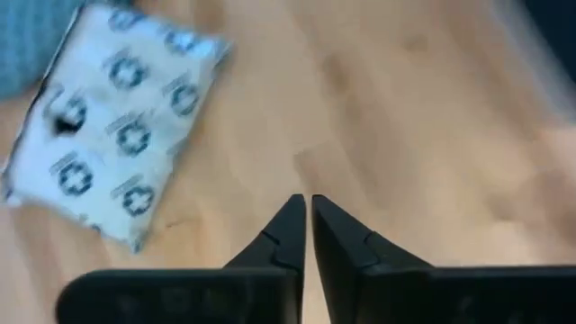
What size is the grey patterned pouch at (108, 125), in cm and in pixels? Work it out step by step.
Actual size ≈ 16.8 cm
Endpoints: (68, 217), (156, 18)
Size in the image = √((156 - 68)² + (217 - 18)²) = 218 px
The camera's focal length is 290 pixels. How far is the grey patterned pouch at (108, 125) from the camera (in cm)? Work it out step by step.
Depth = focal length · actual size / size in the image = 290 · 16.8 / 218 = 22.3 cm
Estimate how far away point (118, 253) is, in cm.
25.1
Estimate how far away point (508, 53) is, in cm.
23.0
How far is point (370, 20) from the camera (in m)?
0.246
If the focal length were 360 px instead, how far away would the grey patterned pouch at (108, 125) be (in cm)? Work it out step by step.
Depth = focal length · actual size / size in the image = 360 · 16.8 / 218 = 27.7 cm
